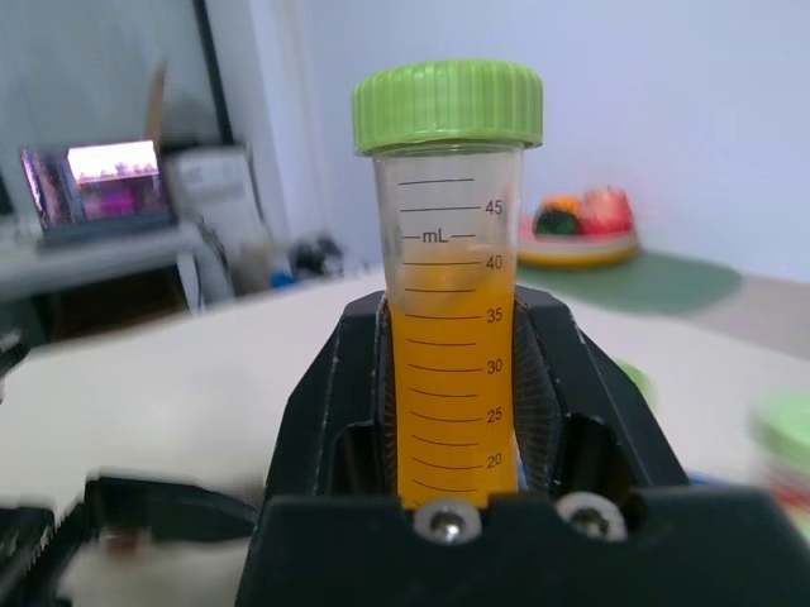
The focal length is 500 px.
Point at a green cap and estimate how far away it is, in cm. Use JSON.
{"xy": [465, 98], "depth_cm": 7.2}
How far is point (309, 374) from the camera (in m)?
0.074
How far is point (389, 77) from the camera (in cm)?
7.3
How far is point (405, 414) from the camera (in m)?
0.094
